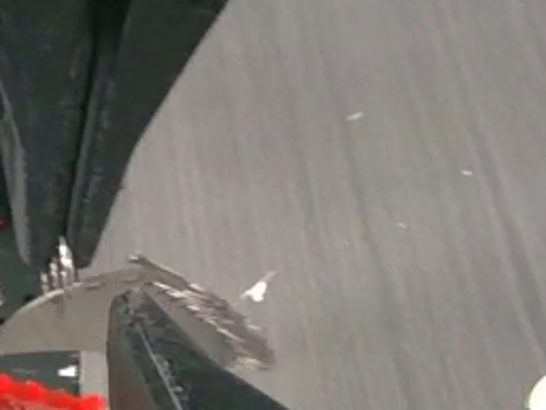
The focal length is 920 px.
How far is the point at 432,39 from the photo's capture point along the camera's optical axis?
0.58 m

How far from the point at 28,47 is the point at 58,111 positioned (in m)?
0.02

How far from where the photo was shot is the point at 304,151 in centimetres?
54.7

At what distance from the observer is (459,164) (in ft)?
1.74

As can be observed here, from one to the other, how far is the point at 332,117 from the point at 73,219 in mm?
389

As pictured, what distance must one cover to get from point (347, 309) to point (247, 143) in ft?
0.39

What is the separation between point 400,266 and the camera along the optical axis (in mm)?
504

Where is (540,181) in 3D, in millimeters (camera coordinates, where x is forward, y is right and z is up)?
(521, 132, 12)

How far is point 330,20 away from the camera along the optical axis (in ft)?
1.95

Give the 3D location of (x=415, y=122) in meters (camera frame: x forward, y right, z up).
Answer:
(0.549, 0.075, 0.046)

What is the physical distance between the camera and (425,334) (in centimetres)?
48.3

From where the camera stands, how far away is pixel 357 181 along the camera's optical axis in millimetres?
533

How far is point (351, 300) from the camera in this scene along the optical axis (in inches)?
19.54

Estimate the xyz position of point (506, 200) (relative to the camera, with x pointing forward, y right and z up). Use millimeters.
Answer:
(517, 115, 2)

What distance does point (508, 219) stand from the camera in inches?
20.13

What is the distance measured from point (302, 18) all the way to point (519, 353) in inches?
9.61

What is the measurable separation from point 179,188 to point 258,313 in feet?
0.31
